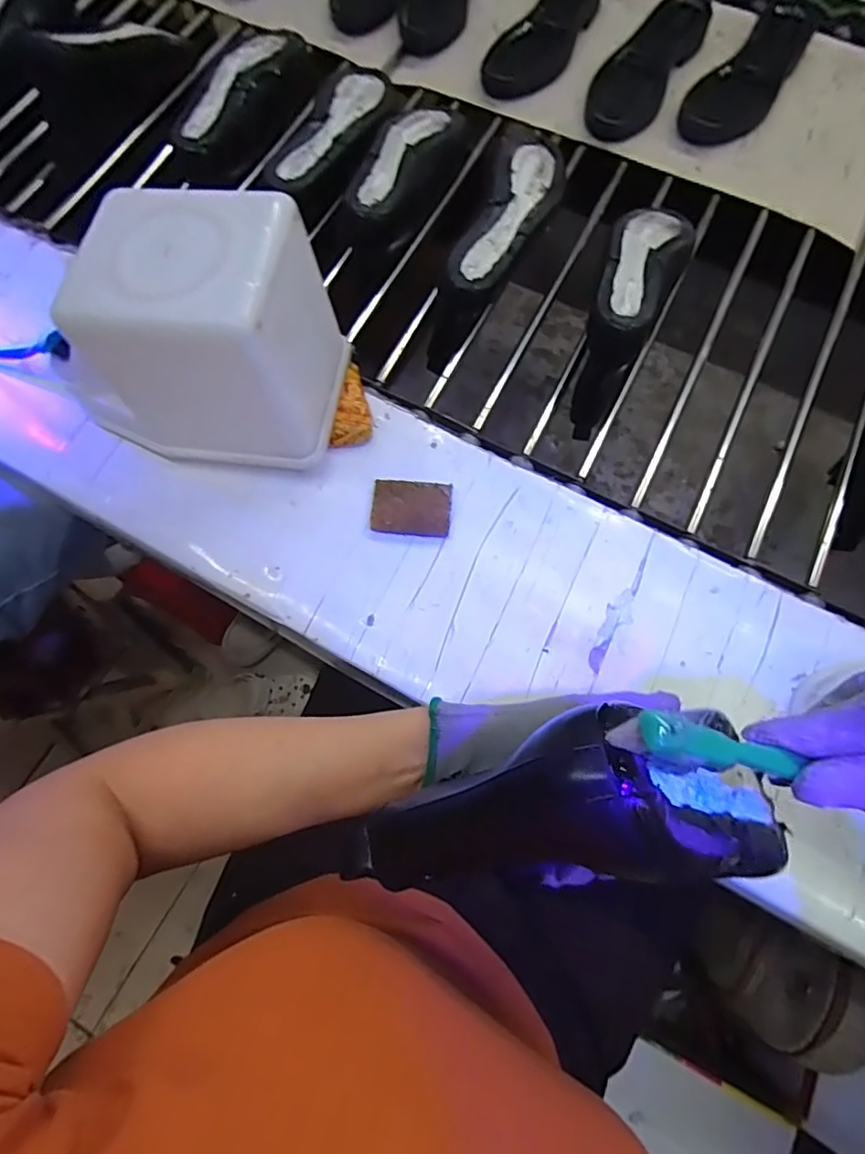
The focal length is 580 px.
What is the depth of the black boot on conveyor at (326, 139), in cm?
68.2
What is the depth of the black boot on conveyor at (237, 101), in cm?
71.2
